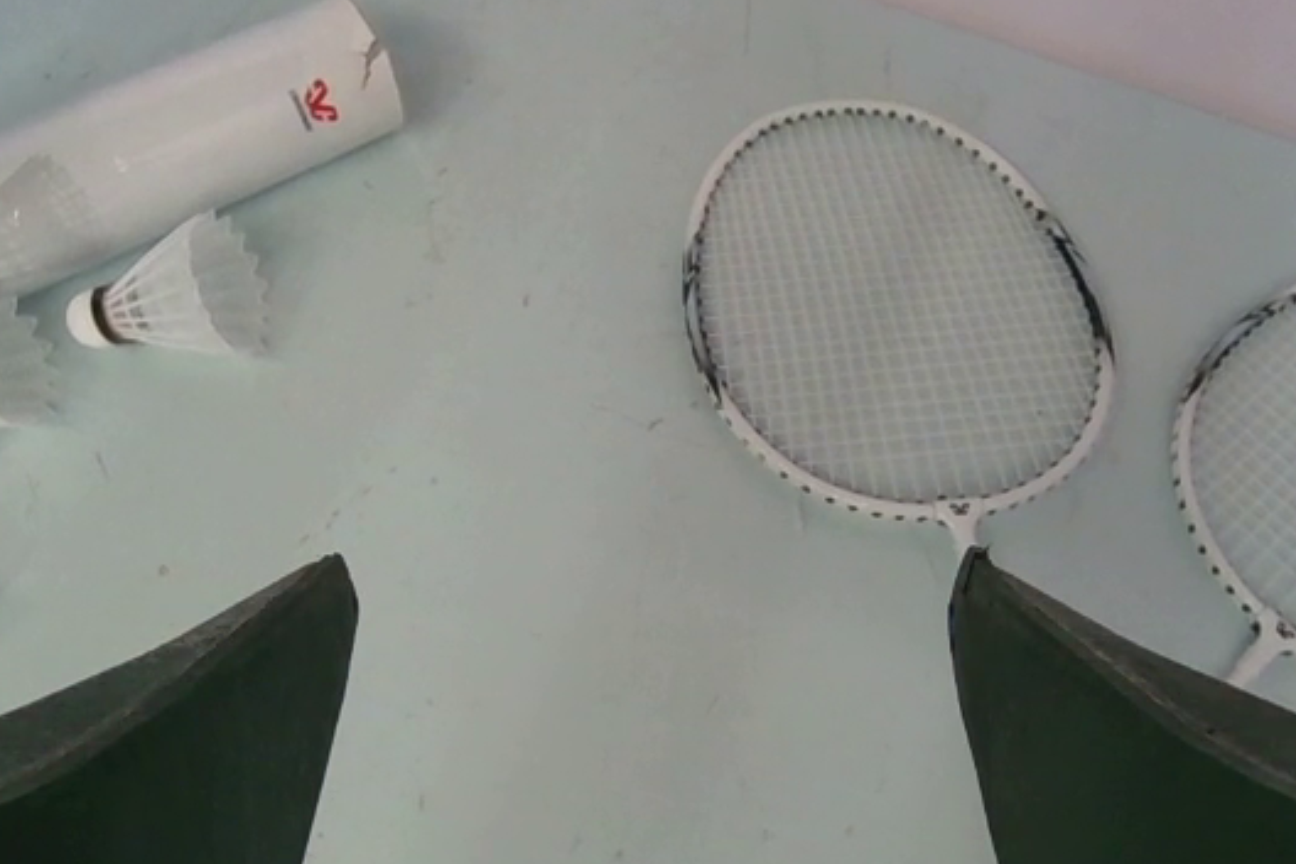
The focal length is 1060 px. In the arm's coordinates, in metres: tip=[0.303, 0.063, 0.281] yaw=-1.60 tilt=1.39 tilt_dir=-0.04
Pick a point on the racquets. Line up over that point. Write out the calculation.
Racquets: pixel (899, 308)
Going straight down, the gripper lands at: (614, 861)
Offset right in the image ≈ 0.131 m
Offset up in the image ≈ 0.248 m
Image right, in the arm's axes = (cos(yaw), sin(yaw)) = (cos(-1.60), sin(-1.60)) = (-0.029, -1.000)
Image up, in the arm's axes = (-sin(yaw), cos(yaw)) = (1.000, -0.029)
Move = offset right * image right + offset up * image up = 0.131 * (-0.029, -1.000) + 0.248 * (1.000, -0.029) = (0.244, -0.138) m
Goal = tip + move = (0.303, 0.063) + (0.244, -0.138) = (0.547, -0.075) m
Length of the move = sqrt(0.244^2 + (-0.138)^2) = 0.280 m
Lined up before moving (within 0.02 m)? 0.280 >= 0.02, so no
